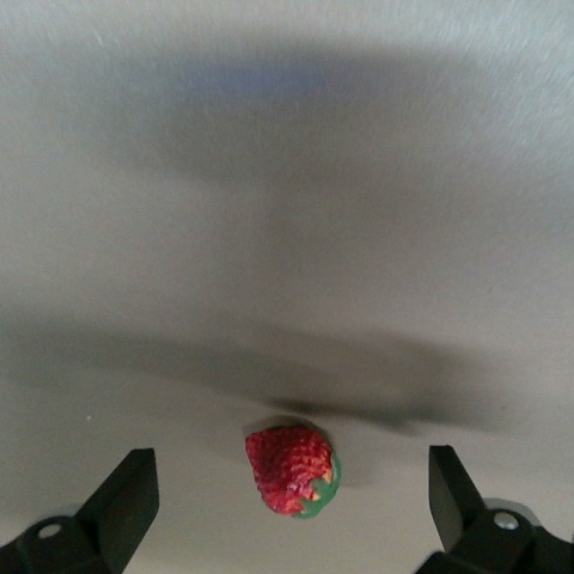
### Before the grasp: does the strawberry fit within a 7 centimetres grip aperture? Reply YES or NO.
YES

### depth of the strawberry
Estimated at 16.4 centimetres.

